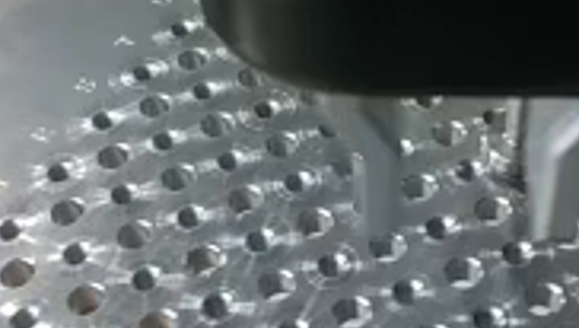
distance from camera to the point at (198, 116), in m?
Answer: 0.271 m
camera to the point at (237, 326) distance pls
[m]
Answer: 0.226 m
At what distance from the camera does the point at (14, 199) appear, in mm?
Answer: 260 mm
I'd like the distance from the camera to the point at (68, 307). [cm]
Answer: 23.6 cm
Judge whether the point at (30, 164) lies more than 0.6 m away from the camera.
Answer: No
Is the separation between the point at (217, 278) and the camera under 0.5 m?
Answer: Yes
